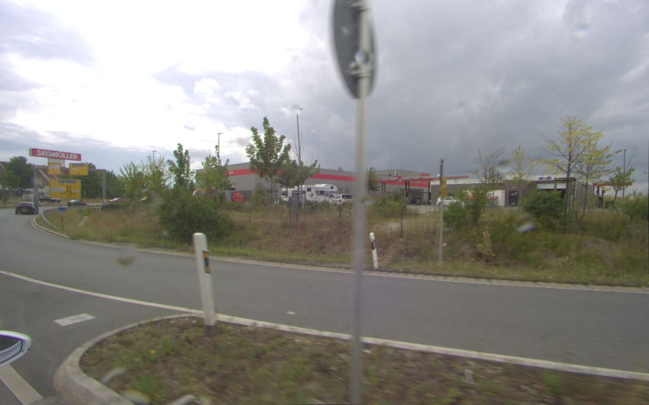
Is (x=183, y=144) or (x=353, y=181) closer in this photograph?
(x=183, y=144)

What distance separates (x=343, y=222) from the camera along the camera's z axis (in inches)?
669

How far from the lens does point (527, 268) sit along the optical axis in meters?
10.7

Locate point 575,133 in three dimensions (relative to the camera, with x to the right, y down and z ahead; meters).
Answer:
(10.06, -2.91, 13.30)

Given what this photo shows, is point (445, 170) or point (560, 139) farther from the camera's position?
point (560, 139)

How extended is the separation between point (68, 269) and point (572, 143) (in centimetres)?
1836

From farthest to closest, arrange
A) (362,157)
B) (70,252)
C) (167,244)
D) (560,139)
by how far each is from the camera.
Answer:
(167,244)
(560,139)
(70,252)
(362,157)

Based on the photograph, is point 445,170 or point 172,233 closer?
point 445,170

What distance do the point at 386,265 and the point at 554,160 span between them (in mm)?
8957

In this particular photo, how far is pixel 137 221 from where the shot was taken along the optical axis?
25526 mm

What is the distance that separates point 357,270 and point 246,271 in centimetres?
317

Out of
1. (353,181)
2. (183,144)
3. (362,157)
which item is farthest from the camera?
(353,181)

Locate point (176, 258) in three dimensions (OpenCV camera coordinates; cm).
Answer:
(-538, 173, 1204)

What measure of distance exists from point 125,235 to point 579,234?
24.6m

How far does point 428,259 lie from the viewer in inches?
471

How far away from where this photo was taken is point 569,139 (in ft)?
45.3

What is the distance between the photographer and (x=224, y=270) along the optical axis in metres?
9.37

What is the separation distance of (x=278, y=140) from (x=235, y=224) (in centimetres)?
673

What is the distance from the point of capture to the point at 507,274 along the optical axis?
887 centimetres

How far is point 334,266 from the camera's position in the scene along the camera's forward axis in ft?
34.7

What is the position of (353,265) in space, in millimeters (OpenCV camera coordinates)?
(899, 1747, 10579)

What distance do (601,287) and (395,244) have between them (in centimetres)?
699

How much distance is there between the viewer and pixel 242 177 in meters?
60.9
